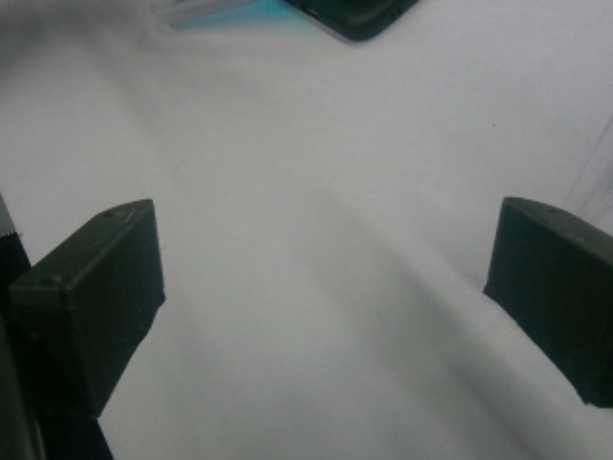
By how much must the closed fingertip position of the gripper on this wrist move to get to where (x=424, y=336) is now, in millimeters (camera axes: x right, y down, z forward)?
(32, 28, 23)

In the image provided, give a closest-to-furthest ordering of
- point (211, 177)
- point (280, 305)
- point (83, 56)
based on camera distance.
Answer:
point (280, 305), point (211, 177), point (83, 56)

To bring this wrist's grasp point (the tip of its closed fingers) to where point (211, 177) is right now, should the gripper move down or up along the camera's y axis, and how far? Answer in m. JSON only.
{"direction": "up", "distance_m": 0.030}

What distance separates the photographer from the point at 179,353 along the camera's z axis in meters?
0.155

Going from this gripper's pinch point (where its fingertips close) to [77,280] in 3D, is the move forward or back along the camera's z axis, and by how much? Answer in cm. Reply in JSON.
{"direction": "back", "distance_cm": 4.6}

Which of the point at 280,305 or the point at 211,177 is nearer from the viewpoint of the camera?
the point at 280,305

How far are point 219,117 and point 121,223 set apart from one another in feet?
0.421

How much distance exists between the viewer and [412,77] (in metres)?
0.182

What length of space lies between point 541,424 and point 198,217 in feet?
0.467

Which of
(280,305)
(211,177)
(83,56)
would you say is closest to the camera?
(280,305)

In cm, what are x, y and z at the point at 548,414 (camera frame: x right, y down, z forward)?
(6.8, 5.2, 11.8)

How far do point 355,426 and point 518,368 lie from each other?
0.052 m

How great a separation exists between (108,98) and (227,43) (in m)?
0.075

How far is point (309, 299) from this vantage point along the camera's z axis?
0.495ft

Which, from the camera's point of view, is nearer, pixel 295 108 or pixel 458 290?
pixel 458 290

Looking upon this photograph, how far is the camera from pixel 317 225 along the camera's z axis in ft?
0.535

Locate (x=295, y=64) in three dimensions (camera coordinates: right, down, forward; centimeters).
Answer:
(-0.5, -8.2, 20.5)

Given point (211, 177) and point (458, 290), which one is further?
point (211, 177)

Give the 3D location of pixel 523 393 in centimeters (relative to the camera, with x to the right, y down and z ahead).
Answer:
(6.3, 4.7, 12.1)

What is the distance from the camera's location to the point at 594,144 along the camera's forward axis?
148mm

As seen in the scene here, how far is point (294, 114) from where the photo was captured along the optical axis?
0.192 m

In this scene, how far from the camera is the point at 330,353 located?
141 mm

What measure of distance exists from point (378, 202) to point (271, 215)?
4.4 centimetres

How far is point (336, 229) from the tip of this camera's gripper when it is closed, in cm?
4.9

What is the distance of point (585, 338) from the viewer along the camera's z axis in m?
0.069

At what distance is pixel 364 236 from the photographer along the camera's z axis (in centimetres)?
15.6
